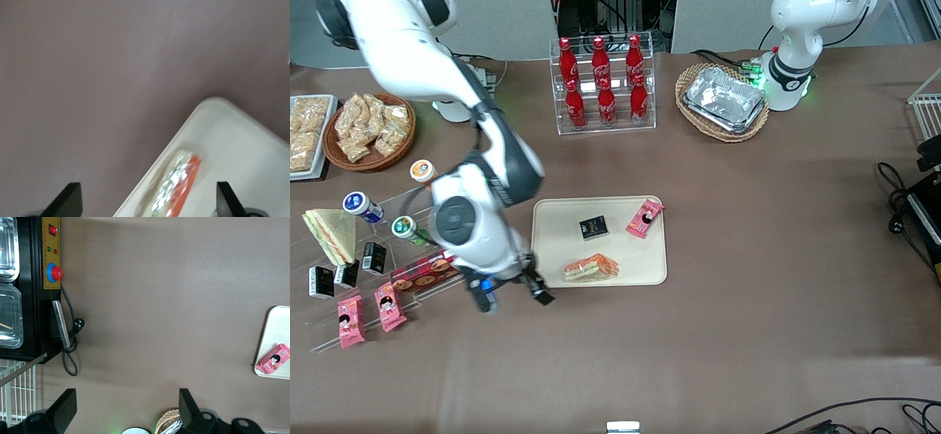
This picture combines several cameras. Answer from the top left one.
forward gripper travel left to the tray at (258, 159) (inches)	7.9
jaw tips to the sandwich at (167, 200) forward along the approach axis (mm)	172
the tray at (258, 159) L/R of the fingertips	right
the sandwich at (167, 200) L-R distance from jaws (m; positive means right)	0.012
